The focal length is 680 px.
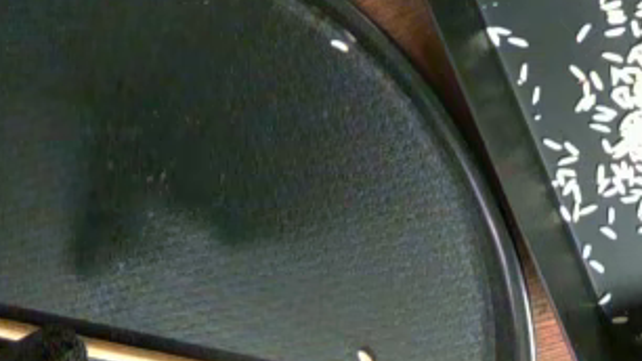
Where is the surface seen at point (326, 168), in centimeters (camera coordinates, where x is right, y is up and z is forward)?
(0.3, 0.5, 27.0)

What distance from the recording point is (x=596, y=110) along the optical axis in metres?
0.229

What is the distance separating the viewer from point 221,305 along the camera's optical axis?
0.306 m

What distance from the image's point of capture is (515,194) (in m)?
0.230

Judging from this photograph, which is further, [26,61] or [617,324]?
[26,61]

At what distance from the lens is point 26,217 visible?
1.075 ft

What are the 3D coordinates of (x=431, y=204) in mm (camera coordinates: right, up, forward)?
(43, -9, 260)

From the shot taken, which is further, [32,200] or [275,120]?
[32,200]

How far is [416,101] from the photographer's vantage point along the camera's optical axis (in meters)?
0.246

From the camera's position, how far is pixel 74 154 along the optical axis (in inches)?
12.15

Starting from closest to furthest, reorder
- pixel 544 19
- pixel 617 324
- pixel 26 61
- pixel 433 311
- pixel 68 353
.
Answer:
pixel 68 353
pixel 544 19
pixel 617 324
pixel 433 311
pixel 26 61

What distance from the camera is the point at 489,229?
23.8 cm

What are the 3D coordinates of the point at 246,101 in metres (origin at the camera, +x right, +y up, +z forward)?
(-0.029, 0.031, 0.273)

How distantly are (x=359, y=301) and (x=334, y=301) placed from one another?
0.035 ft

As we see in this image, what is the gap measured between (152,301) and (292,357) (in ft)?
0.223

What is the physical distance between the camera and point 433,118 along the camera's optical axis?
0.241 m

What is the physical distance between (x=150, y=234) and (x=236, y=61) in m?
0.088

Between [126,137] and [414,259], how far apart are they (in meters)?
0.130

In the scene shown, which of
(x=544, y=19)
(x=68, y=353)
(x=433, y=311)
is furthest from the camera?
(x=433, y=311)

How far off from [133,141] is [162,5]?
60mm

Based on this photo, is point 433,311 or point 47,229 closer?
point 433,311

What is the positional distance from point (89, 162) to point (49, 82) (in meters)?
0.038

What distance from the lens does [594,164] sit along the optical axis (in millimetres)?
236
